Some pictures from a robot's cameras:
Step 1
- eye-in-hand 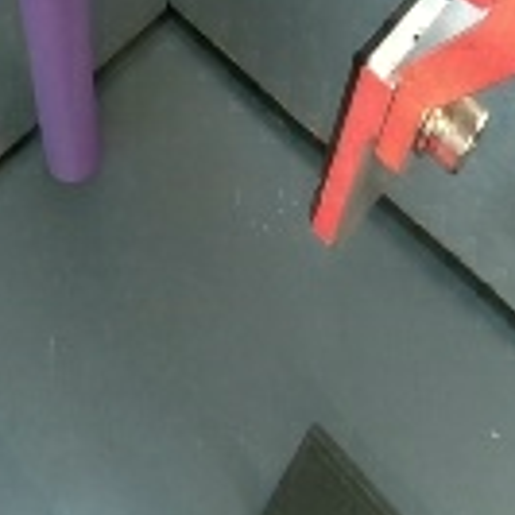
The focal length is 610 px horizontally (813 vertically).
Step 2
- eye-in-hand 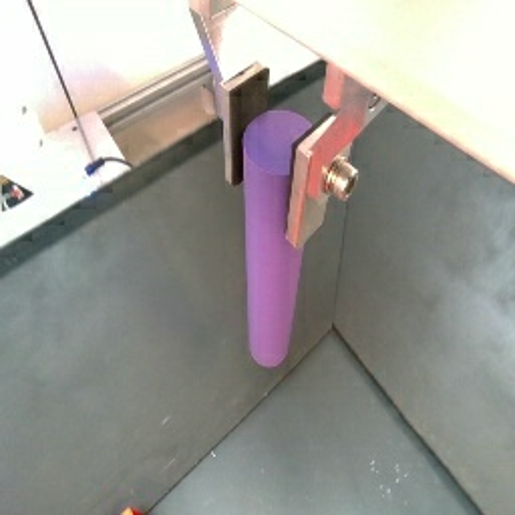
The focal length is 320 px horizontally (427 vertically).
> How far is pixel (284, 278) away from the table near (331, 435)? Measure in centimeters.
approx. 21.7 cm
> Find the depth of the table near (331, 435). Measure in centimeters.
approx. 33.8 cm
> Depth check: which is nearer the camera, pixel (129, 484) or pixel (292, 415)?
pixel (129, 484)
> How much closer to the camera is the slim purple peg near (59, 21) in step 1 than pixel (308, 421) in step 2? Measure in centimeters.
8.0 cm
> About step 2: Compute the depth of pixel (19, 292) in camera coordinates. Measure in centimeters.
approx. 25.4 cm
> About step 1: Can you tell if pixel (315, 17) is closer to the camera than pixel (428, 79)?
no
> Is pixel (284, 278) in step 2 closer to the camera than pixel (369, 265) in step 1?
yes
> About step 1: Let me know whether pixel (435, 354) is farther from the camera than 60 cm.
no
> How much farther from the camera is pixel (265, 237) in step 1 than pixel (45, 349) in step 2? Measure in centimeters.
8.3 cm
